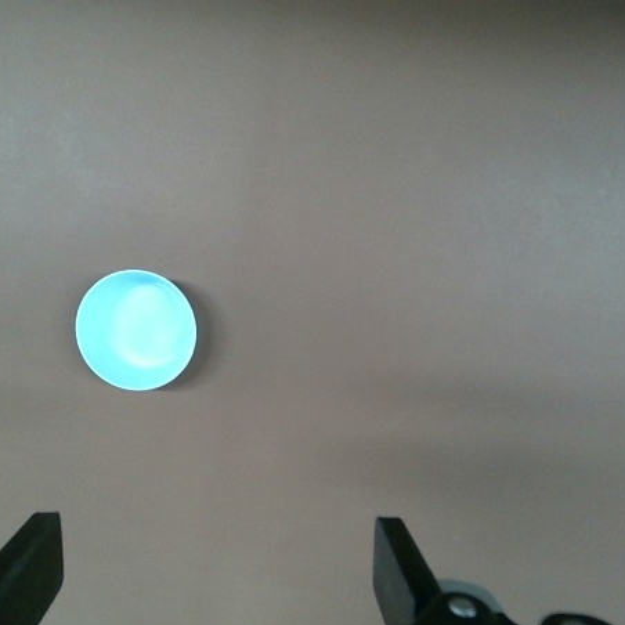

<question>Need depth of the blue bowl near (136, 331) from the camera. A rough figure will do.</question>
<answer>56 centimetres</answer>
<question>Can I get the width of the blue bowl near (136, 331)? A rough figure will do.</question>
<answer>12 centimetres</answer>
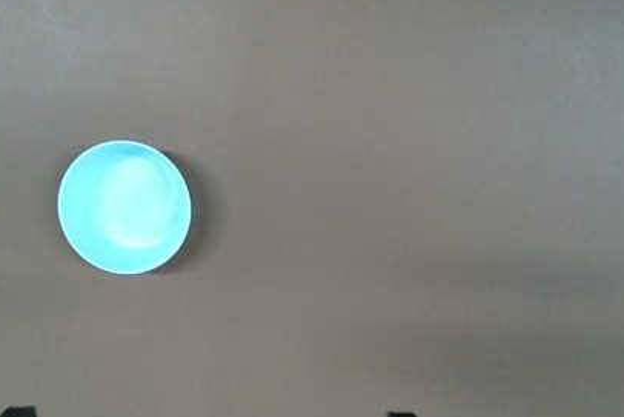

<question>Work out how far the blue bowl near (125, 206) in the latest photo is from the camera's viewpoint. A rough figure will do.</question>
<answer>56 centimetres</answer>
